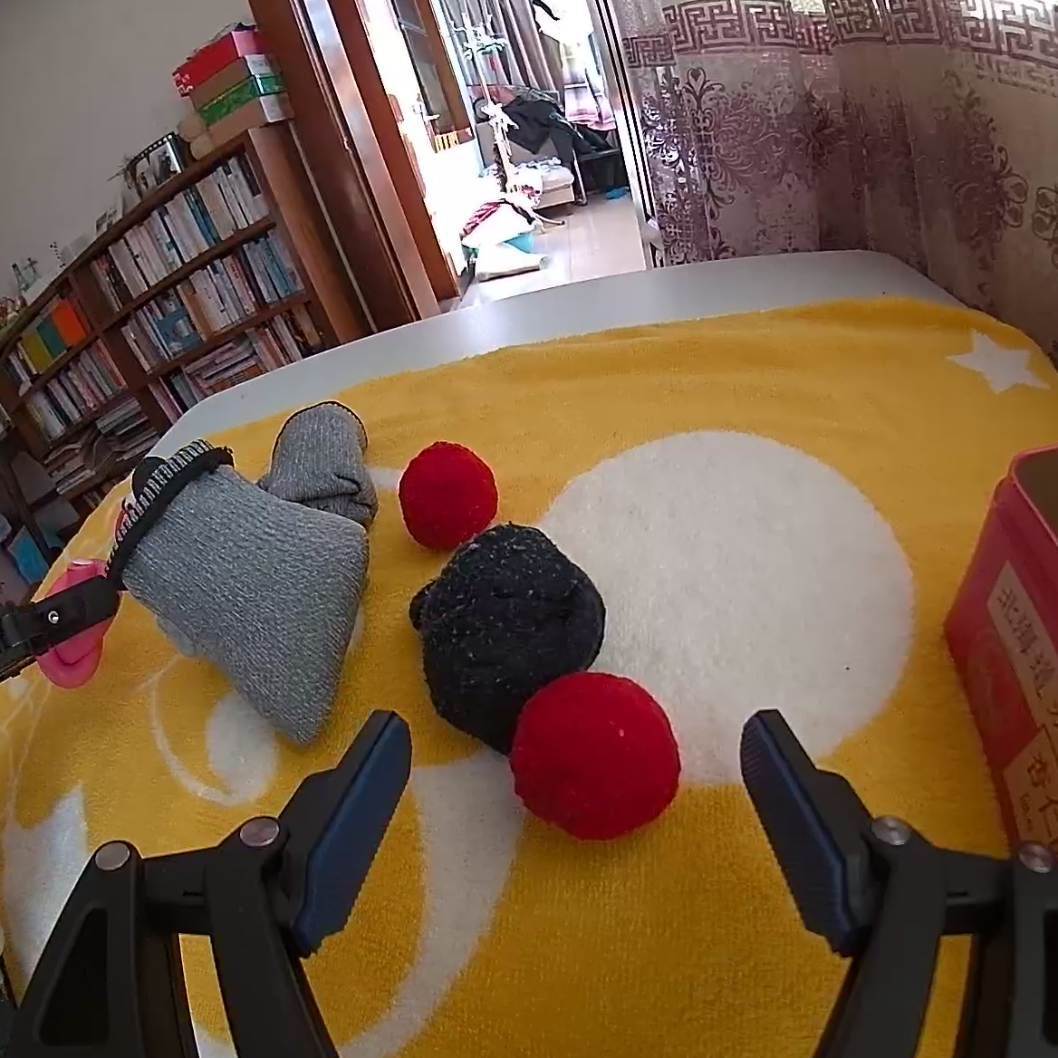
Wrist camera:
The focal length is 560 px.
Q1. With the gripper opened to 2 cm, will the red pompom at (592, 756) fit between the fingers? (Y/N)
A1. N

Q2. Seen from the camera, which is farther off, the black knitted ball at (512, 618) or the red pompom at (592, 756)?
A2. black knitted ball

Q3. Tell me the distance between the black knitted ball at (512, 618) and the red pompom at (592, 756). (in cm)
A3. 4.0

